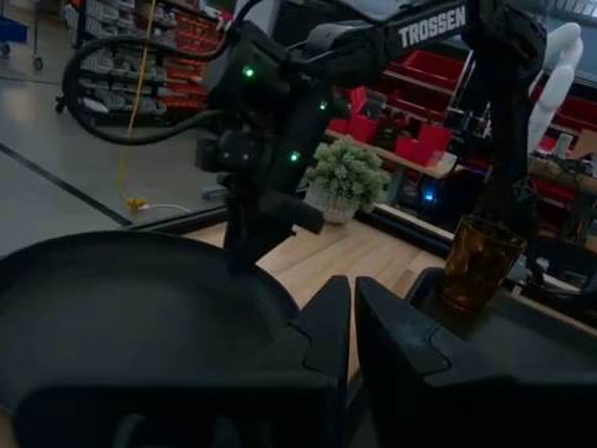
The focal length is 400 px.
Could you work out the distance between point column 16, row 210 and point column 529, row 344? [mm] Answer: approx 2577 mm
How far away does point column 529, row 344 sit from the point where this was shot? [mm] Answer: Close to 489 mm.
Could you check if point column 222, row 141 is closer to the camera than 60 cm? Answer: Yes
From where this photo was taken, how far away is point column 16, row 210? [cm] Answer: 228.0 cm.
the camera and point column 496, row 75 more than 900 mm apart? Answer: No
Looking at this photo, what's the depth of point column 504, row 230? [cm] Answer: It's roughly 60.0 cm from the lens.
